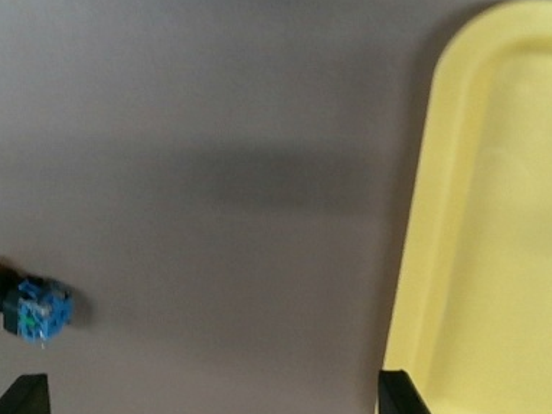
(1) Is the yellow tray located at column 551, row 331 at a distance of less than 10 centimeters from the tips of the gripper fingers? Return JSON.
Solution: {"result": false}
